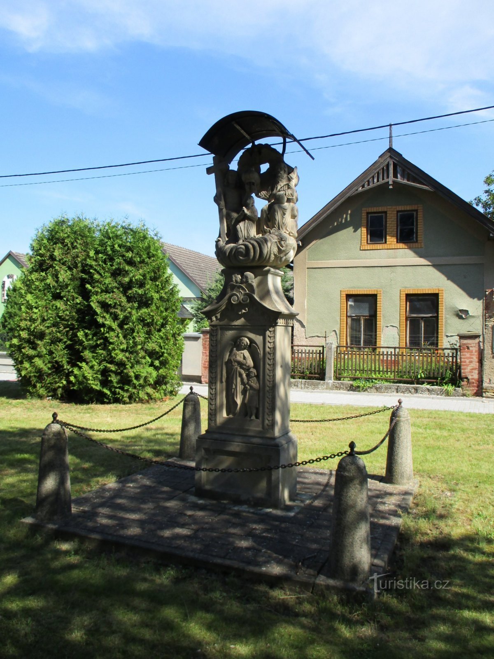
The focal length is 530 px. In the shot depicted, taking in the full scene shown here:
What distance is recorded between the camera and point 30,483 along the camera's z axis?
6.31 meters

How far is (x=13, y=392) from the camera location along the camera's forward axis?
15188 mm

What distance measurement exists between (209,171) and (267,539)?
4051 millimetres

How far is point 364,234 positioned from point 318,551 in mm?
16481

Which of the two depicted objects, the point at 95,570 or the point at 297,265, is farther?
the point at 297,265

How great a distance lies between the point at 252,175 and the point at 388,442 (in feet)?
11.7

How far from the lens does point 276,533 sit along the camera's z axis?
15.5ft

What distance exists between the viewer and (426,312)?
18719 millimetres

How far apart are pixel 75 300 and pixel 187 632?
10522 millimetres

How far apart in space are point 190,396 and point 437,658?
188 inches

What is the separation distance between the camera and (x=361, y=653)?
3191mm

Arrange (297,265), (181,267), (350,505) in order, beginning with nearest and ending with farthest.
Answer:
1. (350,505)
2. (297,265)
3. (181,267)

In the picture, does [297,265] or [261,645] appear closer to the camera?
[261,645]

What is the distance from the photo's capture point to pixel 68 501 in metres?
5.08

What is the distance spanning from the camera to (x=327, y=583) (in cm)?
381

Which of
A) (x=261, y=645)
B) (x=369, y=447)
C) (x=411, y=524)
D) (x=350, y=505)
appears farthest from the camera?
(x=369, y=447)

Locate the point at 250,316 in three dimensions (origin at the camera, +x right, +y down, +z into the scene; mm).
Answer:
(32, -136, 5613)

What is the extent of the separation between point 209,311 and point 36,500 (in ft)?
8.24

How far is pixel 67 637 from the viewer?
10.9 feet

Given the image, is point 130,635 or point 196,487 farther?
point 196,487

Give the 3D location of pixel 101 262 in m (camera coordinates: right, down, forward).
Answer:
(-3.42, -1.56, 12.52)

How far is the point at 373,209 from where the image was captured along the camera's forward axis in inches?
763

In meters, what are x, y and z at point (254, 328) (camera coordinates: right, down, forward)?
(0.08, -0.02, 5.59)
